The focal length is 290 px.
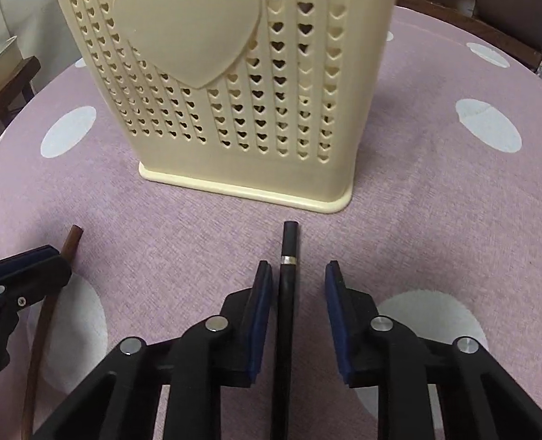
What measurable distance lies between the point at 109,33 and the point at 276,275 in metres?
0.13

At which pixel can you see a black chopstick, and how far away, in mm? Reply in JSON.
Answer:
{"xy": [285, 293], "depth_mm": 123}

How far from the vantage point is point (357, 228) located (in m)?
0.14

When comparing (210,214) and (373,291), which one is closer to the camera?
(373,291)

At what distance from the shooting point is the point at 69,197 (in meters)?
0.17

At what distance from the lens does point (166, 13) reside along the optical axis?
0.07 meters

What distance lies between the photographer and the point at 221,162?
139 millimetres

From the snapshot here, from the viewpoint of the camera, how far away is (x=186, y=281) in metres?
0.13

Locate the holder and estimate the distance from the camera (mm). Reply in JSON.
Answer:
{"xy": [222, 60], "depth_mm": 85}

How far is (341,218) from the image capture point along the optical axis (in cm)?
14.6

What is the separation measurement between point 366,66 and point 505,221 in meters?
0.14

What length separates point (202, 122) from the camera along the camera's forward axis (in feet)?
0.38

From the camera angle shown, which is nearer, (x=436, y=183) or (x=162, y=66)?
(x=162, y=66)

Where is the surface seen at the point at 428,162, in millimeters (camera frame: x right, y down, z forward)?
(101, -36, 161)

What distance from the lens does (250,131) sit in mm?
114

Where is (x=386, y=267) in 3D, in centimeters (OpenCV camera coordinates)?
(5.5, 2.4, 12.9)

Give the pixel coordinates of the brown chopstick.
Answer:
(41, 325)

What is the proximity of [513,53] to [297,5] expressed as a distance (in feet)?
2.06

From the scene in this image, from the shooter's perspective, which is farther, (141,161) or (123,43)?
(141,161)
